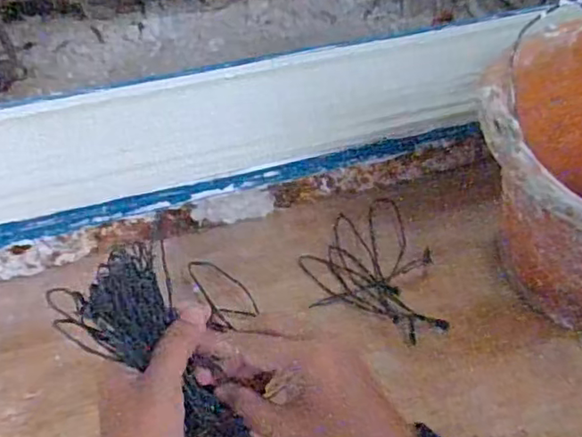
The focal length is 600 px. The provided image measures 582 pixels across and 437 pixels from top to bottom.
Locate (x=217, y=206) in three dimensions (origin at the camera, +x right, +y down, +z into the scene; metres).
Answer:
(-0.064, -0.010, 0.528)

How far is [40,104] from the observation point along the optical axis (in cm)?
58.2

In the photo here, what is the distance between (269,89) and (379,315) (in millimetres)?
266

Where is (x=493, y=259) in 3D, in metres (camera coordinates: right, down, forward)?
(0.174, 0.036, 0.516)

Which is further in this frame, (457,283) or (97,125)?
(97,125)

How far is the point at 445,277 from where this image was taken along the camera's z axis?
1.670ft

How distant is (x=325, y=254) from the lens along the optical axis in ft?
1.74

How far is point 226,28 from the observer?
98.52 inches

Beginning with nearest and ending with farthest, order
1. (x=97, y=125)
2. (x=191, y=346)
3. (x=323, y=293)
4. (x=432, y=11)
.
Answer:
1. (x=191, y=346)
2. (x=323, y=293)
3. (x=97, y=125)
4. (x=432, y=11)

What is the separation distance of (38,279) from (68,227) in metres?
0.06

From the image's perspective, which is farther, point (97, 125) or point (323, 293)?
point (97, 125)

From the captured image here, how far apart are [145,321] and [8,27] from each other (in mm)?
2149

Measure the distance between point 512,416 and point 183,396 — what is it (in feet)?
0.79

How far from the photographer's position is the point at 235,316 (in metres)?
0.49

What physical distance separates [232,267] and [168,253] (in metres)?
0.06

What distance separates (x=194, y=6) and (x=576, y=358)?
227.8 centimetres

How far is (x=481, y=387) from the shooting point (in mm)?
446

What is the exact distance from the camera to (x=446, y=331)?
47.9cm

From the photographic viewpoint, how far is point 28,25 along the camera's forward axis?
2.17 metres

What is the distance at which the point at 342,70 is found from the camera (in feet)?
1.99

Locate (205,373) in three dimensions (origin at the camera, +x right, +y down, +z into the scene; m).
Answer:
(-0.051, 0.091, 0.356)

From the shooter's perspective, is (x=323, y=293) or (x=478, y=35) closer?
(x=323, y=293)

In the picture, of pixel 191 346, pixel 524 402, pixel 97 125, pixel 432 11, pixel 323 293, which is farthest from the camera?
pixel 432 11
